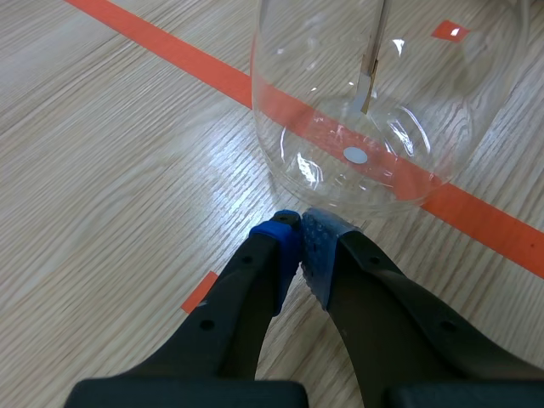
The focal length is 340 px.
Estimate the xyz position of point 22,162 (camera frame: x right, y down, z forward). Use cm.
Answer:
(-14.4, -2.7, 18.8)

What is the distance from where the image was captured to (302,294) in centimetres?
14.0

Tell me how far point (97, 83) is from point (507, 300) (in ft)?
0.830

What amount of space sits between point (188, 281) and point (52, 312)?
6.1cm

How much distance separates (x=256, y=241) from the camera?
0.333 feet

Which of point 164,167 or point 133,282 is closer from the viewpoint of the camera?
point 133,282

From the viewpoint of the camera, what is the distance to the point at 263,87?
0.653 feet

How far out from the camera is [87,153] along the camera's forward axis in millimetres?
187

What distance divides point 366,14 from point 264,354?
22.3 centimetres

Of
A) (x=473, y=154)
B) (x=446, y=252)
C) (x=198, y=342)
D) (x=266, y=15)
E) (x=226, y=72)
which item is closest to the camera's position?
(x=198, y=342)

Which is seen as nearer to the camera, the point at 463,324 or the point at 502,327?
the point at 463,324

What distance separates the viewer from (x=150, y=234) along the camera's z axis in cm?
16.0

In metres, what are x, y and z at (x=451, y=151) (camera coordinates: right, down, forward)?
(0.089, -0.030, 0.167)

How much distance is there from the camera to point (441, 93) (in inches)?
7.31

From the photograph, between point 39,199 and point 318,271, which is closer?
point 318,271

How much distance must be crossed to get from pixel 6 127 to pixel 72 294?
0.419 ft

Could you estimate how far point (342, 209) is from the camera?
156 mm

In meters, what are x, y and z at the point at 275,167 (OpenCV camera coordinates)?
(0.001, -0.022, 0.171)

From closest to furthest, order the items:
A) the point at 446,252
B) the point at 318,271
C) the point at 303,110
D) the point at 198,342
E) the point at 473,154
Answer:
the point at 198,342 → the point at 318,271 → the point at 446,252 → the point at 473,154 → the point at 303,110

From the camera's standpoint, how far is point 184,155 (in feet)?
0.592

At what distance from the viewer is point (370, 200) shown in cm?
15.7

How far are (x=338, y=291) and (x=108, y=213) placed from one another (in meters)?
0.124

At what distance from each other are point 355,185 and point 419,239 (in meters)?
0.038
